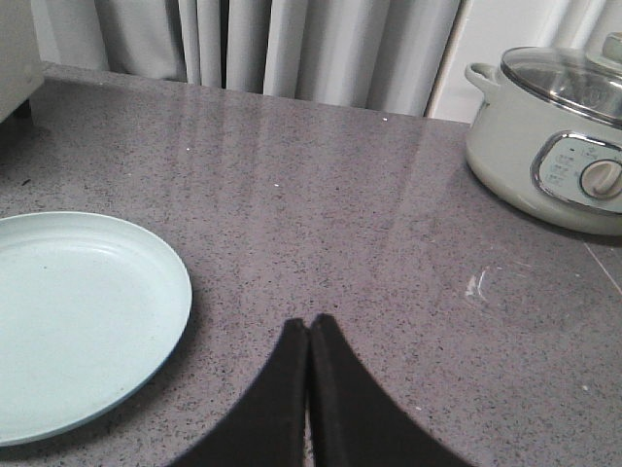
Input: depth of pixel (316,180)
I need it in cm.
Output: 54.5 centimetres
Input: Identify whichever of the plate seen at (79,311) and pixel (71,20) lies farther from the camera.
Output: Pixel (71,20)
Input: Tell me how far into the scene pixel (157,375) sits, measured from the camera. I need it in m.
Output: 0.315 metres
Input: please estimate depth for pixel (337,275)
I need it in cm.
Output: 42.2 centimetres
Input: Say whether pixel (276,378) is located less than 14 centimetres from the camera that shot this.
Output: Yes
